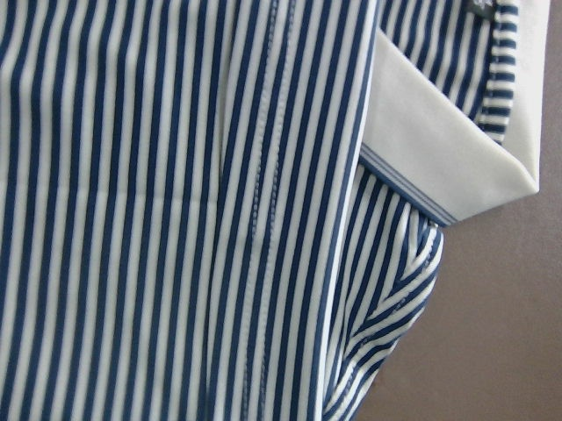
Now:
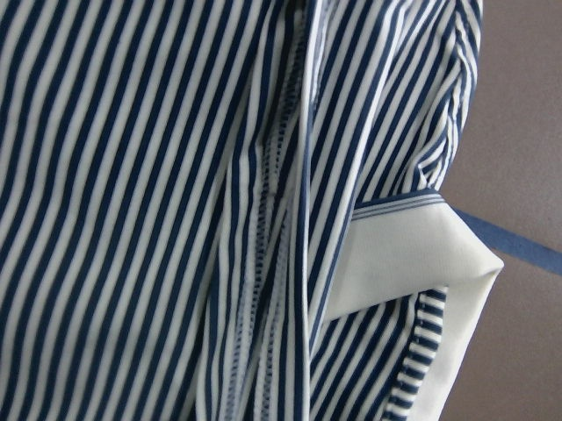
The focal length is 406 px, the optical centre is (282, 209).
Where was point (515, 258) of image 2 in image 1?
out of view
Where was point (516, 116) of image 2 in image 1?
out of view
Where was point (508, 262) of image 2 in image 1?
out of view
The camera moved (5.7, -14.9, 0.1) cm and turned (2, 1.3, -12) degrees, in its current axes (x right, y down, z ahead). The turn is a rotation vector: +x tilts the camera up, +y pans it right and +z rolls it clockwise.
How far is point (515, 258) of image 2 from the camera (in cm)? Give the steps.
In image 1: out of view, so can't triangulate
Estimated depth ≈ 18.2 cm
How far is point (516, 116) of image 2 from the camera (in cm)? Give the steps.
In image 1: out of view, so can't triangulate
Estimated depth ≈ 17.7 cm
